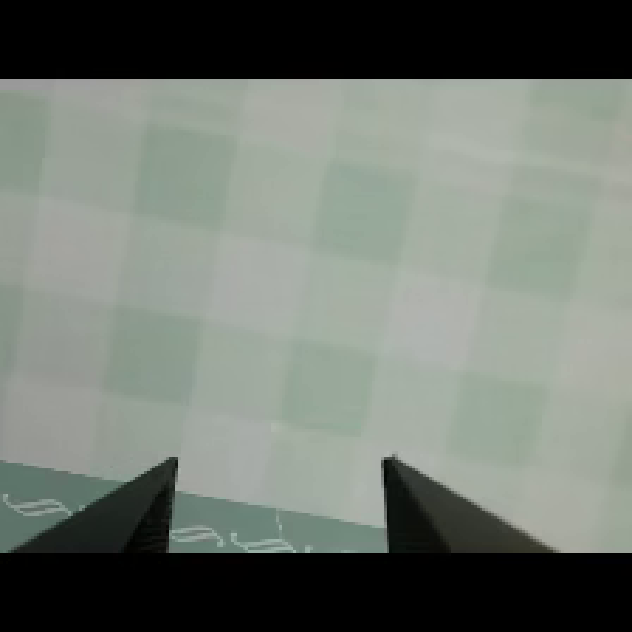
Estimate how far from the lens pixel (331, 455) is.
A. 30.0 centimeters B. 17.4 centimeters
A
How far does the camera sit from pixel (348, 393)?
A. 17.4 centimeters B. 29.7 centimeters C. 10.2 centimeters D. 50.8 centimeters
B
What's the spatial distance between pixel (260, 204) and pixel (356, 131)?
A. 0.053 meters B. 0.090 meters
A
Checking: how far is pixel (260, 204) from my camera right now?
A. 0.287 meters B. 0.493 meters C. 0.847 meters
A
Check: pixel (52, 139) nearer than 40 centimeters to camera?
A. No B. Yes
B
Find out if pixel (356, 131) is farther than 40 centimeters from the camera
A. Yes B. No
B
